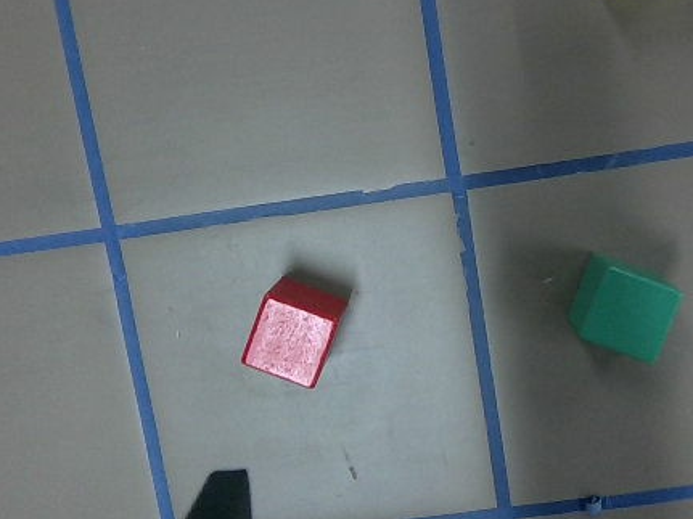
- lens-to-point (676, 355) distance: 503 millimetres
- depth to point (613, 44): 458 millimetres
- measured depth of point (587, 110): 471 millimetres
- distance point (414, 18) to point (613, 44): 128 millimetres
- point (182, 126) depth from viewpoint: 507 millimetres
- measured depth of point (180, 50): 495 millimetres
